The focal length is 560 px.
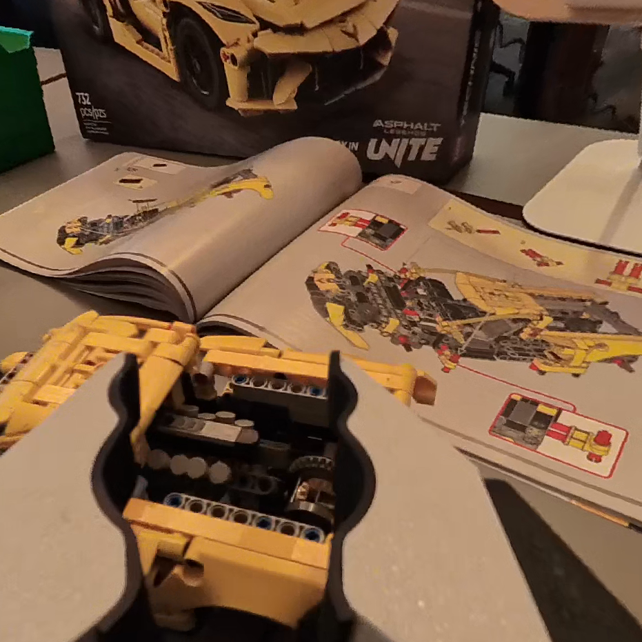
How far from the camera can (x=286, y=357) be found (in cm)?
23.1

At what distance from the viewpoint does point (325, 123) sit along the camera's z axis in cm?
47.9

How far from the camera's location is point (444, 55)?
0.42 metres

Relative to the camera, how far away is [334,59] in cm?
45.3

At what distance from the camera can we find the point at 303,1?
443 mm

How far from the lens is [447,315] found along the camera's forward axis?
32.2 cm

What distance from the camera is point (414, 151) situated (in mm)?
459

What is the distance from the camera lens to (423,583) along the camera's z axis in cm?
7.2
